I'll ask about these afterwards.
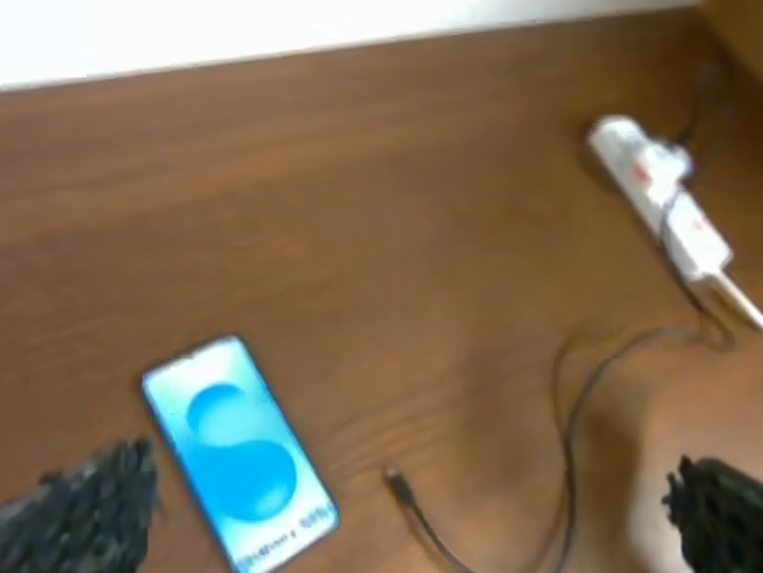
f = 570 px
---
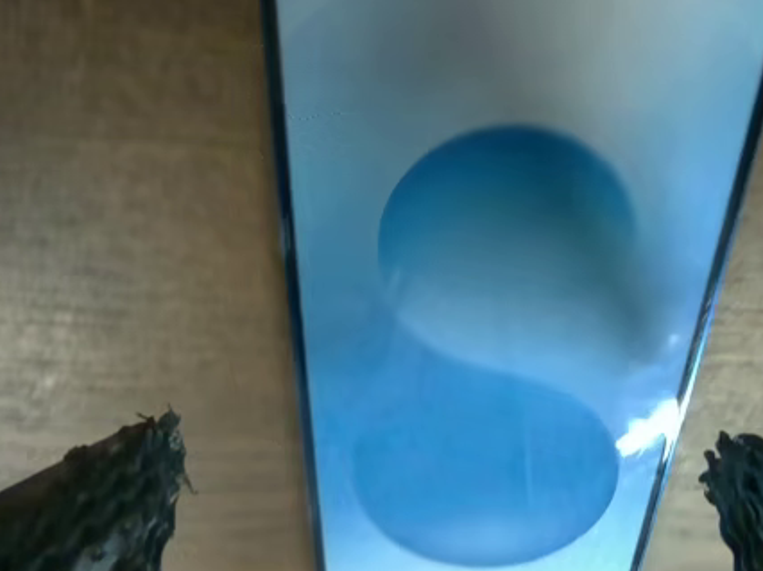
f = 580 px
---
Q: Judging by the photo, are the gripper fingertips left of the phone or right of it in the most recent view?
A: Left
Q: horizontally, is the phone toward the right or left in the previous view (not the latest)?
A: Left
